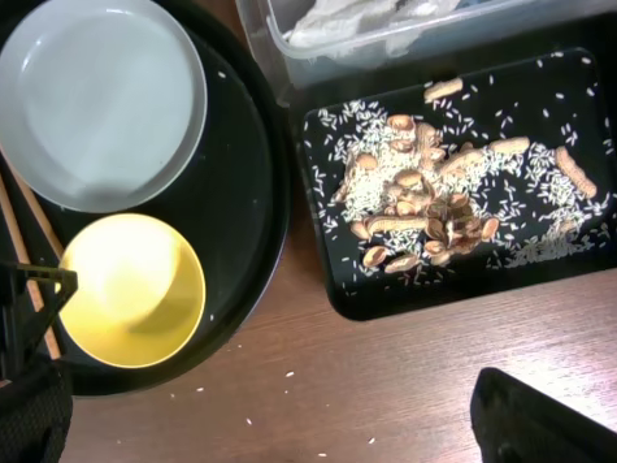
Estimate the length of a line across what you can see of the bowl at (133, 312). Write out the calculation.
Actual size ≈ 12.1 cm
Edges: (132, 213), (132, 367)
Size in pixels = 367 - 213 = 154 px
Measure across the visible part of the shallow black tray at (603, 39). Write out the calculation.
Actual size ≈ 20.0 cm
Edges: (463, 51), (513, 288)
Size in pixels = sqrt((513 - 463)^2 + (288 - 51)^2) = 242 px
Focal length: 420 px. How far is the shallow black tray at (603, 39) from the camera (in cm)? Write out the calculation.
Distance = focal length * actual size / size in pixels = 420 * 20.0 / 242 = 34.7 cm
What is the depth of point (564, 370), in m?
0.35
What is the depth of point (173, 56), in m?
0.37
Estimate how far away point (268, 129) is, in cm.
35.9
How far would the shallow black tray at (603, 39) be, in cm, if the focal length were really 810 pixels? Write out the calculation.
Distance = focal length * actual size / size in pixels = 810 * 20.0 / 242 = 66.9 cm
